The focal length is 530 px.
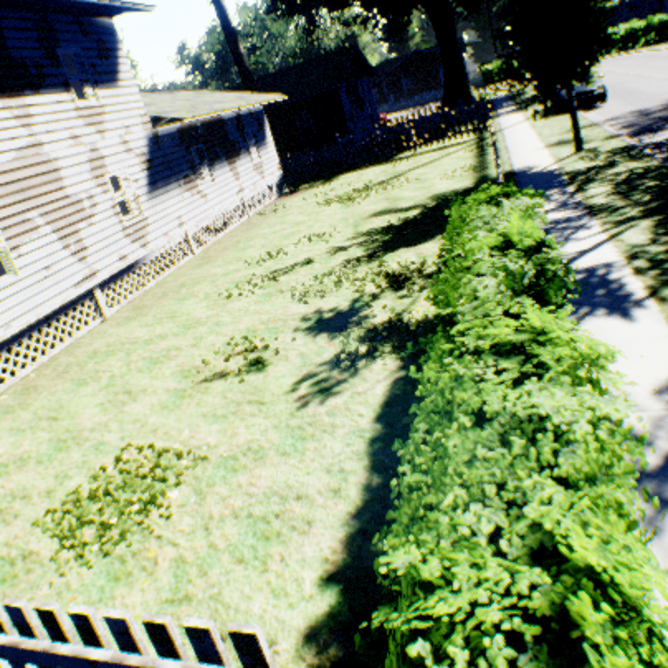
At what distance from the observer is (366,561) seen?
484 centimetres

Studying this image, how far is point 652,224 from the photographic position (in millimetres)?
9508

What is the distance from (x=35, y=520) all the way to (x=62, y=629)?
4254mm

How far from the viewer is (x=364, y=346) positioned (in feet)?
27.4

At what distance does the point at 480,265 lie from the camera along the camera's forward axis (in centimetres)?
542

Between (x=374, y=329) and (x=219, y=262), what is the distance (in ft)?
29.5

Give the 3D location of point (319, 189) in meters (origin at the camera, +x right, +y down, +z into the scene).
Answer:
(-0.70, -6.87, 24.21)

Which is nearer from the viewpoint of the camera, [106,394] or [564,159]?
[106,394]

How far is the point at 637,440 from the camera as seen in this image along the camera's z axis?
8.72 feet

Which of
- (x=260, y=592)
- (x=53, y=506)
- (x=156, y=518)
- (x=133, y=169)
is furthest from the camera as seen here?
(x=133, y=169)

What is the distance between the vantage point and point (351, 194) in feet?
66.7

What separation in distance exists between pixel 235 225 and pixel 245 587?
1781 cm

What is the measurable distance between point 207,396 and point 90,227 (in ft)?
25.6

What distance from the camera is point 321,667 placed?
4.13 metres

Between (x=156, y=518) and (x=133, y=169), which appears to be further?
(x=133, y=169)

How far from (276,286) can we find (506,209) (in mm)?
6805

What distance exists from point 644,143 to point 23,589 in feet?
57.3

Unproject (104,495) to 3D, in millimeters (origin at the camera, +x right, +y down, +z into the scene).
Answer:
(-2831, 1940, 6610)

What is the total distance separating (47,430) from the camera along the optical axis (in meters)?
8.69

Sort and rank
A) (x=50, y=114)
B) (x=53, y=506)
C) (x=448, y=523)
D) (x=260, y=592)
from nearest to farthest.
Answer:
1. (x=448, y=523)
2. (x=260, y=592)
3. (x=53, y=506)
4. (x=50, y=114)

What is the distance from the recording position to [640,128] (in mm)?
17209

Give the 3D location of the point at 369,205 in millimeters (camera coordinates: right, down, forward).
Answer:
(1177, -4434, 17787)

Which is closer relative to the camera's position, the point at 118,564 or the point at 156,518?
the point at 118,564
